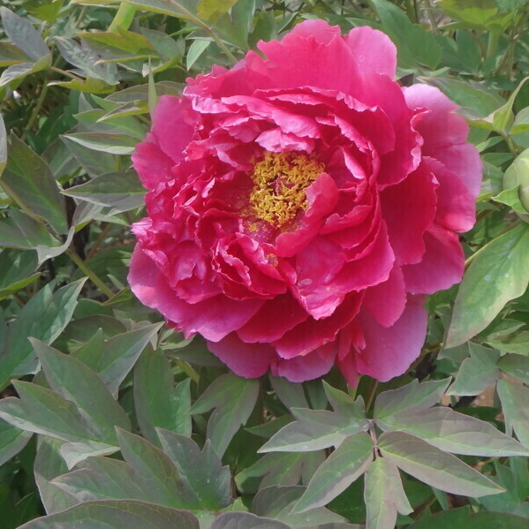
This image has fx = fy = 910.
Confirm or deny: the pink peony flower @ (x=304, y=207) is wider than 9cm. Return JSON. -> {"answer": true}
Tell me the distance from the camera to the flower center. [cm] No need to be exact. Return JSON. -> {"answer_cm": 47}
Is the flower center more than 2cm wide, edge to edge? Return JSON. -> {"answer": true}
Pick the nearer of the peony petal @ (x=184, y=311) and the green leaf @ (x=108, y=528). Return JSON. -> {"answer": "green leaf"}
In this picture, how far from the camera is the pink peony flower @ (x=304, y=207), in cm? No need to be exact. Return JSON. -> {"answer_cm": 47}
